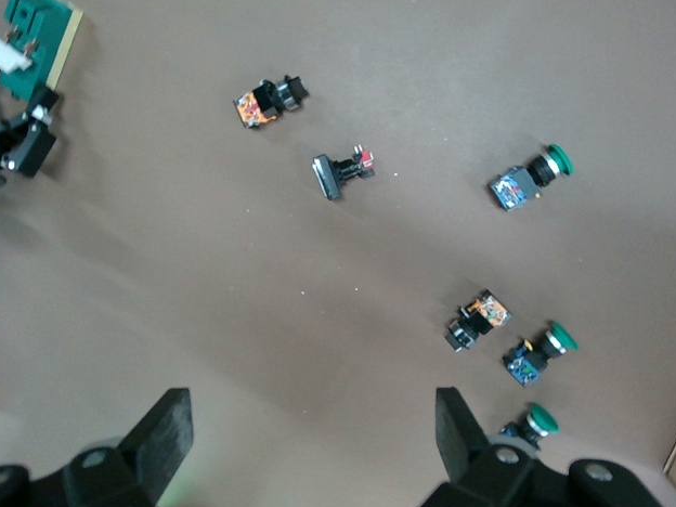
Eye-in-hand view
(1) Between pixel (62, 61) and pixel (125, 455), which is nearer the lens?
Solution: pixel (125, 455)
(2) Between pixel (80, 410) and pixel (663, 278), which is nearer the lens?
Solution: pixel (663, 278)
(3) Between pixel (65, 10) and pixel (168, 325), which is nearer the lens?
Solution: pixel (65, 10)
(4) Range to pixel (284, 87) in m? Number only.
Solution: 0.443
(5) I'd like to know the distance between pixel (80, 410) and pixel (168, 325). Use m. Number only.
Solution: 0.214
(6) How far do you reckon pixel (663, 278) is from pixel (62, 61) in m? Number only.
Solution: 0.741
